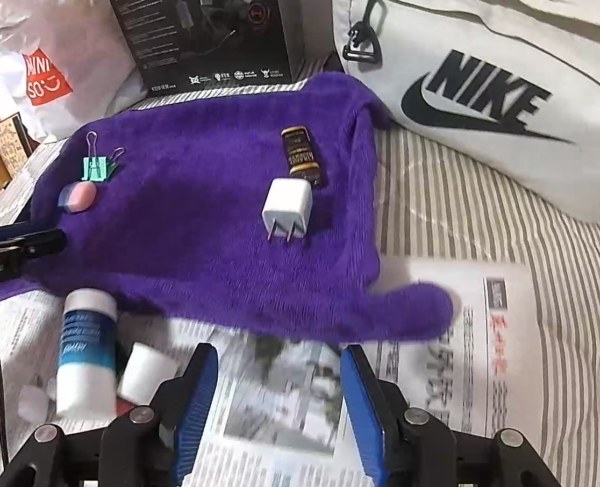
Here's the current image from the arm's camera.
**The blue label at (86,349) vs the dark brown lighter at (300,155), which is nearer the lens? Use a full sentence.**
Measured from the camera, the closer of the blue label at (86,349) and the dark brown lighter at (300,155) is the blue label.

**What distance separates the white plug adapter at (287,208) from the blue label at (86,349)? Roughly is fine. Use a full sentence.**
In the real scene, the white plug adapter at (287,208) and the blue label at (86,349) are separated by 15 cm, point to point.

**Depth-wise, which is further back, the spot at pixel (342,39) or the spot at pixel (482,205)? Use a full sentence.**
Looking at the spot at pixel (342,39) and the spot at pixel (482,205), the one further back is the spot at pixel (342,39).

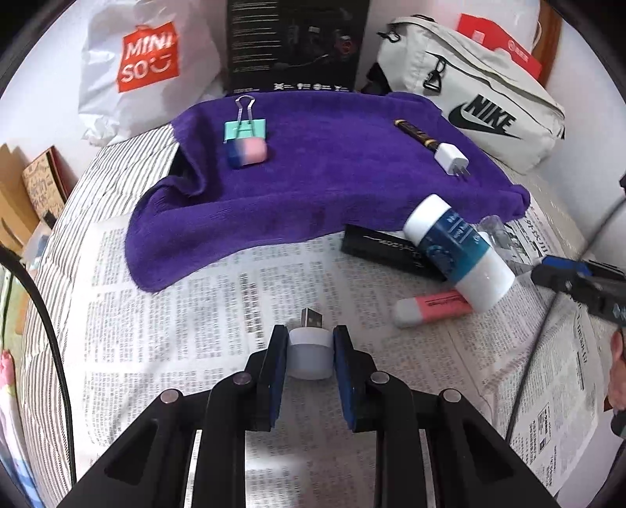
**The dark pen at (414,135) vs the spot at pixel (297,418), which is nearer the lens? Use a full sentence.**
Measured from the camera, the closer of the dark pen at (414,135) and the spot at pixel (297,418) is the spot at pixel (297,418).

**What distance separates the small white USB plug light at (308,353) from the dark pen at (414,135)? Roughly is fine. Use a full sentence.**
In the real scene, the small white USB plug light at (308,353) and the dark pen at (414,135) are separated by 29 cm, point to point.

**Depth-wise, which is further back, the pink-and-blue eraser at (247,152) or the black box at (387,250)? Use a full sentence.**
Looking at the pink-and-blue eraser at (247,152) and the black box at (387,250), the one further back is the pink-and-blue eraser.

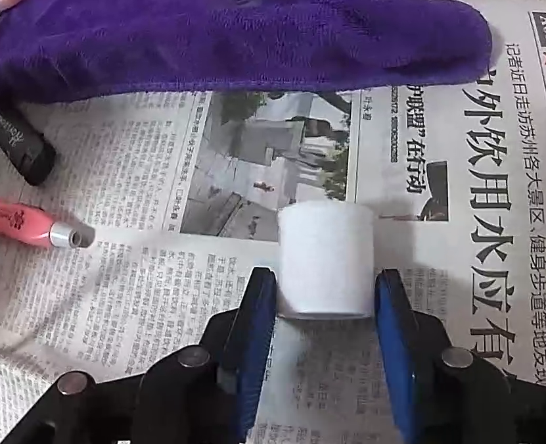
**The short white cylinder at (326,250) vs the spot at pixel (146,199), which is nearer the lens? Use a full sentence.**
Measured from the camera, the closer of the short white cylinder at (326,250) and the spot at pixel (146,199) is the short white cylinder at (326,250).

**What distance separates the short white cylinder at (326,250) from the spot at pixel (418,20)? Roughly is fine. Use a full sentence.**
In the real scene, the short white cylinder at (326,250) and the spot at pixel (418,20) are separated by 8 cm, point to point.

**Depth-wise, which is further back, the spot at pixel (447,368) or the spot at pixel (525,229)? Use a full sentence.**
Looking at the spot at pixel (447,368) and the spot at pixel (525,229), the one further back is the spot at pixel (525,229).

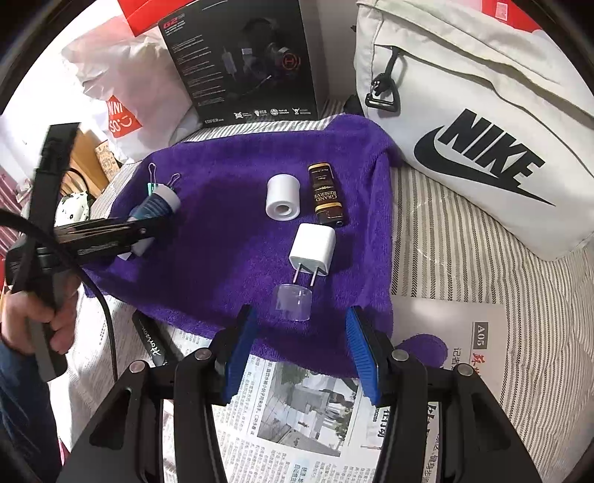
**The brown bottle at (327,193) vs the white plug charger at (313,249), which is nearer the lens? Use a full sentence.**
Measured from the camera, the closer of the brown bottle at (327,193) and the white plug charger at (313,249) is the white plug charger.

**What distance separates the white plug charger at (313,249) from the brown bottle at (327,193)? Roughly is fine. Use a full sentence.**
In the real scene, the white plug charger at (313,249) and the brown bottle at (327,193) are separated by 7 cm, point to point.

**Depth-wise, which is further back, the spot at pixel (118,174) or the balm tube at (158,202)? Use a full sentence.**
Looking at the spot at pixel (118,174) and the balm tube at (158,202), the one further back is the spot at pixel (118,174).

